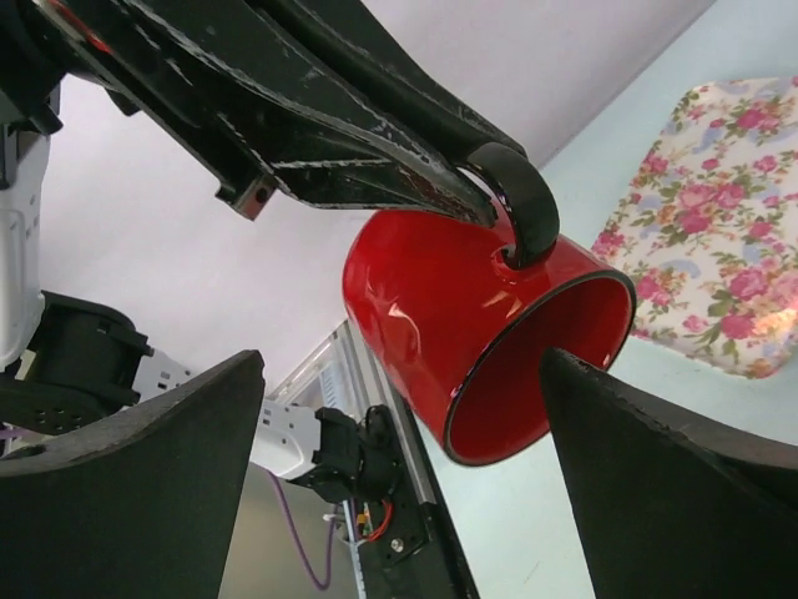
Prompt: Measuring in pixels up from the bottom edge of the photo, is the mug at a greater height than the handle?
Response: No.

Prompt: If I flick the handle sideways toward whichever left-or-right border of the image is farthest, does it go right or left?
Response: Left.

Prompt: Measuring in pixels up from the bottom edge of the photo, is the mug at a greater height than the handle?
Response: No.

